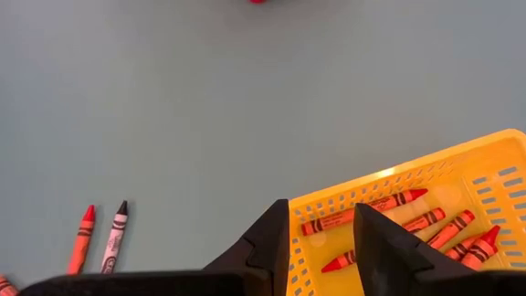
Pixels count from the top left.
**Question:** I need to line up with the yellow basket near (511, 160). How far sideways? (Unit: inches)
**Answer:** 4.4in to the right.

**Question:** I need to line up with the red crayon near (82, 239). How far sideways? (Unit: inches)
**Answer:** 6.8in to the left.

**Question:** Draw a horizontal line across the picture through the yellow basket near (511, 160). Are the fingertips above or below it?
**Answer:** Below.

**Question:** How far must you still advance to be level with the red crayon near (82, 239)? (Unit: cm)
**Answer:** 9.2cm.

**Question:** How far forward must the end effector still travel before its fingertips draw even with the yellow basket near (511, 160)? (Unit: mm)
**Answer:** 62mm.

